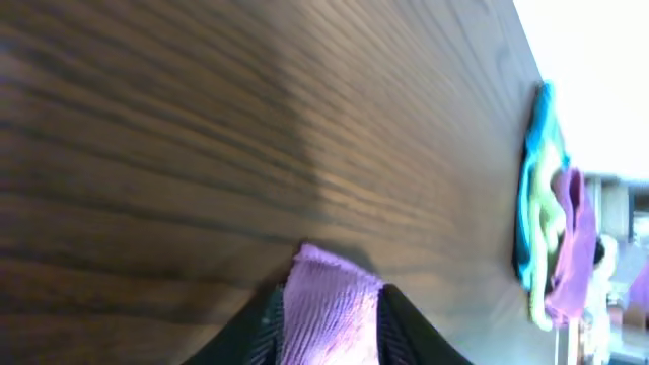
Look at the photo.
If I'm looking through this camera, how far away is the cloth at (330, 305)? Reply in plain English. The depth of the cloth at (330, 305) is 12.9 centimeters.
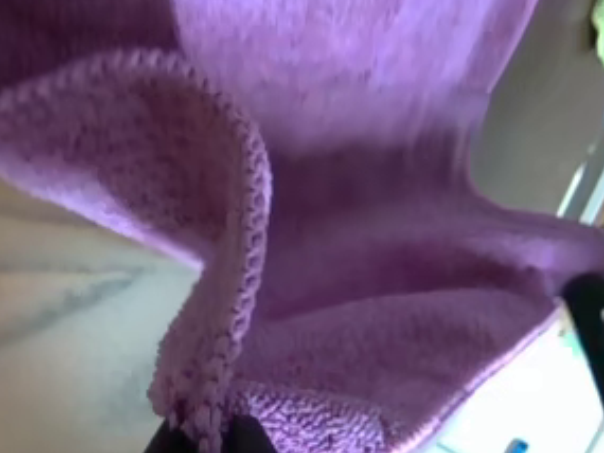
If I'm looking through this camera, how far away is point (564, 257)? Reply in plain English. The depth of point (564, 257) is 29.2 centimeters.
